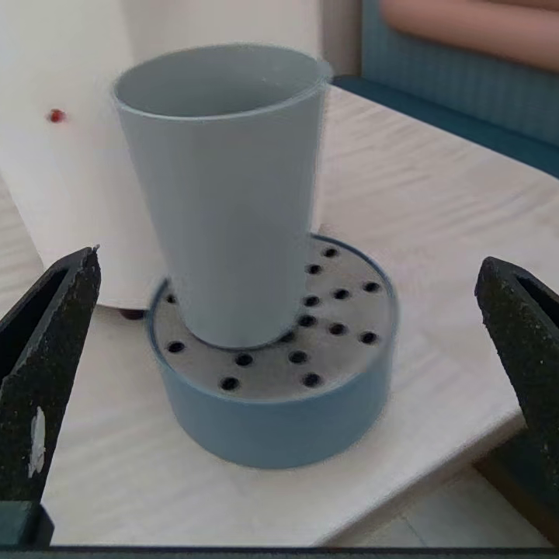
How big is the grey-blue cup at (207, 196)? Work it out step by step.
Real span ≈ 12.2 cm
Opposite edges: (191, 330), (226, 45)
Span in pixels = √((226 − 191)² + (330 − 45)²) = 287 px
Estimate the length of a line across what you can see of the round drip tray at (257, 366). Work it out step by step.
Real span ≈ 10.9 cm
Opposite edges: (168, 394), (396, 323)
Span in pixels = √((396 − 168)² + (394 − 323)²) = 239 px
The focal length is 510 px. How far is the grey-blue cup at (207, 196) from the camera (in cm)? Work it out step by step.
Depth = focal length × real span / span in pixels = 510 × 12.2 / 287 = 21.7 cm
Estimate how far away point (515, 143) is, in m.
1.018
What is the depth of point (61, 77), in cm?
22.2
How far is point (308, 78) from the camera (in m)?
0.192
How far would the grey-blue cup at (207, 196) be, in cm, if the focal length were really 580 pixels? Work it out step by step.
Depth = focal length × real span / span in pixels = 580 × 12.2 / 287 = 24.7 cm
